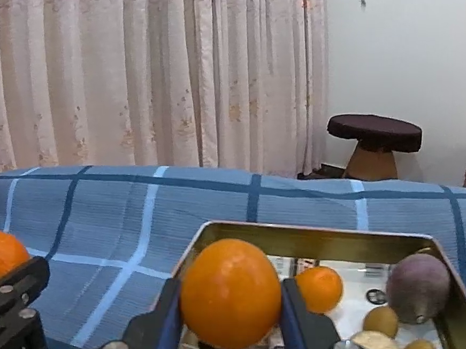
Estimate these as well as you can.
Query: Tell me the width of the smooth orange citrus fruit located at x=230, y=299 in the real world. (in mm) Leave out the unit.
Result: 35
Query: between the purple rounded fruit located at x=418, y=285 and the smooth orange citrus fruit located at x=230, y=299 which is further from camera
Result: purple rounded fruit
